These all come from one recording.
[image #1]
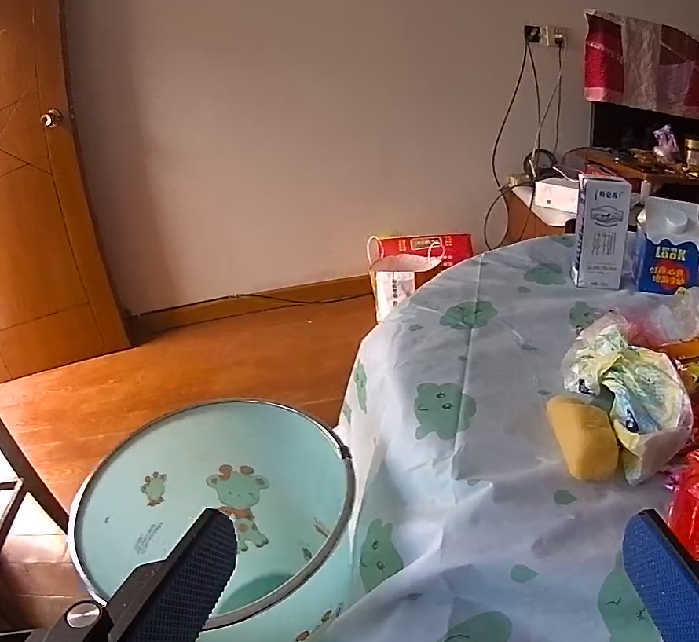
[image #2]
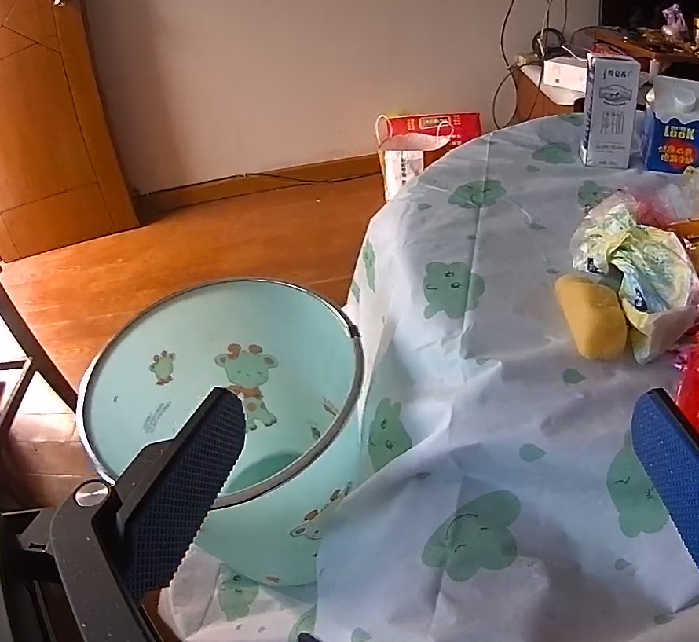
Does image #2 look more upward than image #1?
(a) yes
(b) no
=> (b)
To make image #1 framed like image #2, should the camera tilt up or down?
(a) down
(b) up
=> (a)
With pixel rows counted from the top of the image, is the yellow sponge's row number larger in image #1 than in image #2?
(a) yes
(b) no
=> (a)
